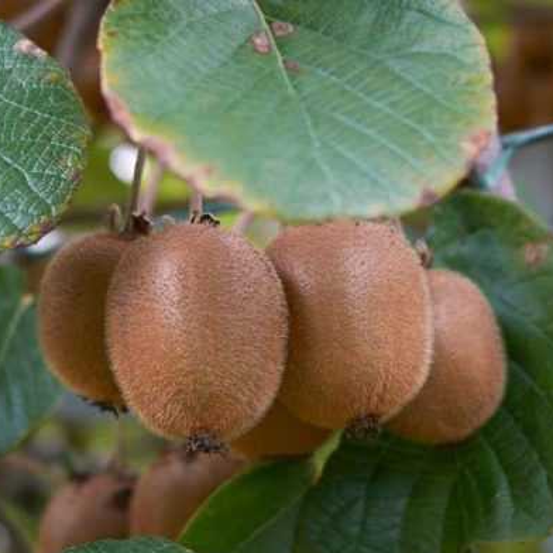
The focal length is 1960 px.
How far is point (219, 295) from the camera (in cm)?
55.9
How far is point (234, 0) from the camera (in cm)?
59.0
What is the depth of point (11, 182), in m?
0.56
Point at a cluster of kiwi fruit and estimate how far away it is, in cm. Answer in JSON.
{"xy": [271, 335], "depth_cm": 56.2}
